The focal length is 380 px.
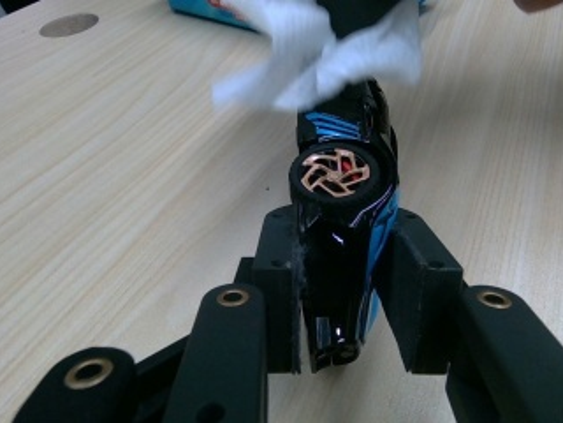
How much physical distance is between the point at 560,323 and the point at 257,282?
0.12 meters

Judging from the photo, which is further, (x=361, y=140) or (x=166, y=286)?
(x=166, y=286)

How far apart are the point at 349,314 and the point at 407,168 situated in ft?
0.39

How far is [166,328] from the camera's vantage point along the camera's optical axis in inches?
5.63

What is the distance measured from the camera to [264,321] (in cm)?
6.5

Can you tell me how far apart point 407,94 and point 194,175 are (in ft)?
0.43

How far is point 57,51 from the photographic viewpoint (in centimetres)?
31.3

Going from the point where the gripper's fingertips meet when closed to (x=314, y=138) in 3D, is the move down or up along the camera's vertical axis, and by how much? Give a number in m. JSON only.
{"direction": "up", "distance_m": 0.025}

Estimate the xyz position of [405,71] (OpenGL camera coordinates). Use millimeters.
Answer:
(38, 42, -113)

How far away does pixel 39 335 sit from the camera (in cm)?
14.8

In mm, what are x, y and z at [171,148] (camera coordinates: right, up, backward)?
(-60, 34, -214)

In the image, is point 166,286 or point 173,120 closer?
point 166,286

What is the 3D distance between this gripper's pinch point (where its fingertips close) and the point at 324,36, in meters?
0.06

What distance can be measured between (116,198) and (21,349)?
76mm

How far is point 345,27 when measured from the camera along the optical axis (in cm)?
11.7

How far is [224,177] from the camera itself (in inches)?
7.61

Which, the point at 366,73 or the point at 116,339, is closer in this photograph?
the point at 366,73

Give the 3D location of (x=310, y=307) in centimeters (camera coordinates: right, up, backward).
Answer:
(0.7, -2.2, -8.6)

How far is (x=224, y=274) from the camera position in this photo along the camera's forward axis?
156 mm

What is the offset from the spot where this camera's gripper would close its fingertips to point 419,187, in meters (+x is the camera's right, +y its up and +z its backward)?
(0.048, 0.019, -0.062)

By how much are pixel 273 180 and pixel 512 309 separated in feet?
0.45

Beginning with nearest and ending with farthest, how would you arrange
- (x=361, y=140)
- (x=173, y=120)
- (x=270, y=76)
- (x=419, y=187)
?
(x=361, y=140) → (x=270, y=76) → (x=419, y=187) → (x=173, y=120)

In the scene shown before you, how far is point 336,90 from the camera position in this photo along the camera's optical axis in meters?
0.10

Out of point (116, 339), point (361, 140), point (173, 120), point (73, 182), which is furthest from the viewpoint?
point (173, 120)

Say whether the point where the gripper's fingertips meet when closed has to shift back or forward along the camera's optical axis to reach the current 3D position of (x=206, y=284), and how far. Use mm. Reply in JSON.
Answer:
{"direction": "forward", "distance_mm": 41}

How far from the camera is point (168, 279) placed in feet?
0.52

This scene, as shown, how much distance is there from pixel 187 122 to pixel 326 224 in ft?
0.57
